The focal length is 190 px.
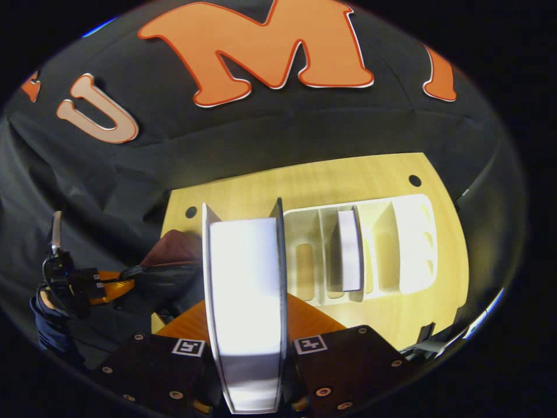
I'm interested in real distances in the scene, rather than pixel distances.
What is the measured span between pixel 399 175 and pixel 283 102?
53.6 centimetres

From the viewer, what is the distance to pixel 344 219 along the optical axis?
1.004ft

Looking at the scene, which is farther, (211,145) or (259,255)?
(211,145)

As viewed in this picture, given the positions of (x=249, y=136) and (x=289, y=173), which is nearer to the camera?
(x=249, y=136)

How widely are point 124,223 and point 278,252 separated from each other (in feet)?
2.475

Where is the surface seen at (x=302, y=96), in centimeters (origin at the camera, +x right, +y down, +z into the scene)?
(6.2, -25.7, 31.4)

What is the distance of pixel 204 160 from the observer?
0.534 m

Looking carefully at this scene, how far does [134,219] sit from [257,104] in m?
0.641

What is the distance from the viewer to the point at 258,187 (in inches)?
25.97

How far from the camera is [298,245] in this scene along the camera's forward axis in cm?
51.1

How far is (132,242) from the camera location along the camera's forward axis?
2.185 ft

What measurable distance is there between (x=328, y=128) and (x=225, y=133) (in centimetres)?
26.1

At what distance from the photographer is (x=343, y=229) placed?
11.72 inches

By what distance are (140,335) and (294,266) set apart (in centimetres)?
46.3

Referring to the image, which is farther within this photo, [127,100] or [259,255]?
[127,100]

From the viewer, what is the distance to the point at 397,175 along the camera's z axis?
59.9cm

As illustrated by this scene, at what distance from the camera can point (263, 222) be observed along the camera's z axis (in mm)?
102

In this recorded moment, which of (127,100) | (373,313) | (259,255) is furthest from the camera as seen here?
(373,313)

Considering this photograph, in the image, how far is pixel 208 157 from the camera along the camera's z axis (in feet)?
1.706

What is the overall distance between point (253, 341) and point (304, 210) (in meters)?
0.307

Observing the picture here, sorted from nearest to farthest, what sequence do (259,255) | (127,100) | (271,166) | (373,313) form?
(259,255), (127,100), (373,313), (271,166)

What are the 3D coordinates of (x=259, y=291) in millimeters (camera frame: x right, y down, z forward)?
(-9, 48, 88)

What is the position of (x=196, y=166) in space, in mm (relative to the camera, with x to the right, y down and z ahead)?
(-262, -162, 554)
